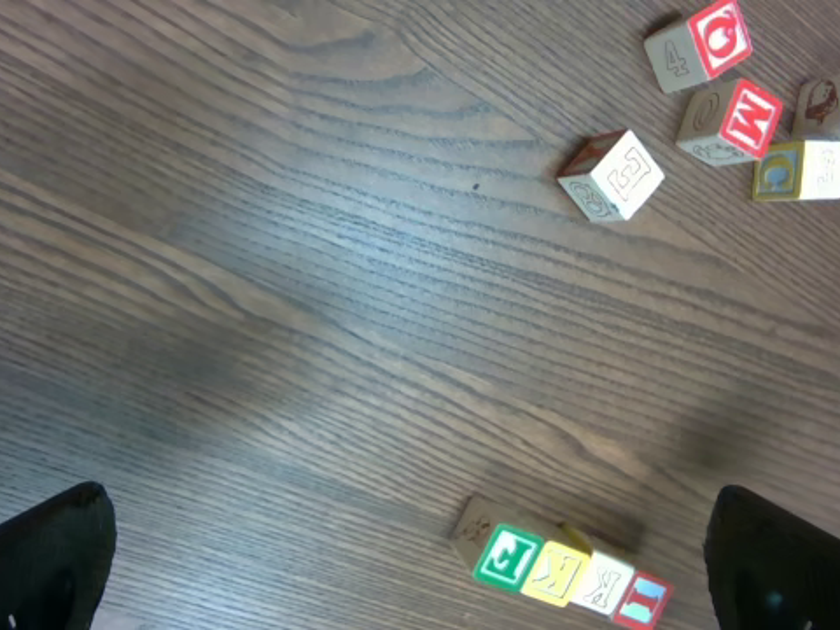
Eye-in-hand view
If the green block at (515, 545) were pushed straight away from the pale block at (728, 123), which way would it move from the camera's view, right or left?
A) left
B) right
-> A)
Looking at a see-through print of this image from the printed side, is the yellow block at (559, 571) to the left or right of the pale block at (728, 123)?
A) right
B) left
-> B)
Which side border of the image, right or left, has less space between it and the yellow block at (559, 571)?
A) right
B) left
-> A)
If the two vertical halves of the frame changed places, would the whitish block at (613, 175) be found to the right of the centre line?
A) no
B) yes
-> A)
